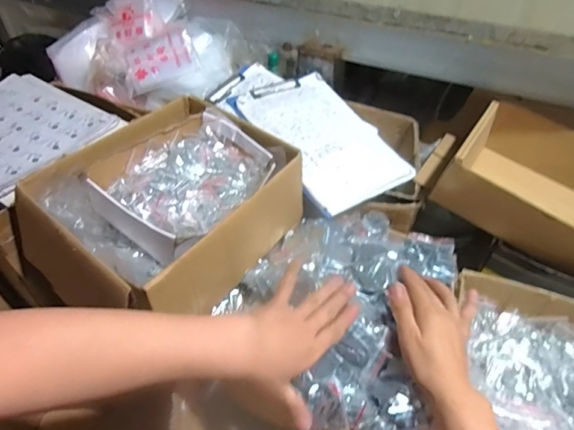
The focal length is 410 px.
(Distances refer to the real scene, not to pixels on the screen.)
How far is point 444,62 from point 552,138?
0.838ft

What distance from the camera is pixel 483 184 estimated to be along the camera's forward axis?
0.648m

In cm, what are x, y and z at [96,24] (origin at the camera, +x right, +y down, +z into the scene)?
(-41.0, -40.9, 84.0)

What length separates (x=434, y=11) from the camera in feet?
2.247

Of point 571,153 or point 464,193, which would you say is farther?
point 571,153

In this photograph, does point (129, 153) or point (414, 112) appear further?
point (414, 112)

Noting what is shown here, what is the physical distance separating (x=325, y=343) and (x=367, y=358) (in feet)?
0.190

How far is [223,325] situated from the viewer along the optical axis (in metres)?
0.379

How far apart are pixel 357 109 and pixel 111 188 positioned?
1.734 ft

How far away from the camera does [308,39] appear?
806 millimetres

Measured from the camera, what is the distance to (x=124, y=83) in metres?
0.770

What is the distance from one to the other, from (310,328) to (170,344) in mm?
177

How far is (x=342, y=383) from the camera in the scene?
489 millimetres

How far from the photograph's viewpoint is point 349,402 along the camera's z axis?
0.480 m

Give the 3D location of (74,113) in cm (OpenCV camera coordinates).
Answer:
(-35.9, -17.0, 65.9)

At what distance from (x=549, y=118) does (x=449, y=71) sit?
21.0 cm

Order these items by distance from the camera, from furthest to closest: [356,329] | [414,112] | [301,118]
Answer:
[414,112], [301,118], [356,329]

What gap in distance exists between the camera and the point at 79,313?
1.017 ft

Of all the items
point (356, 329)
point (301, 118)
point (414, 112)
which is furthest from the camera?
point (414, 112)

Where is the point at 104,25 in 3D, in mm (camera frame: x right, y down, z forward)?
(-395, -409, 845)

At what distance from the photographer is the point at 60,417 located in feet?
1.896

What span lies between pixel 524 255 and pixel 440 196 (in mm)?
153

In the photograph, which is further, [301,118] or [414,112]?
[414,112]
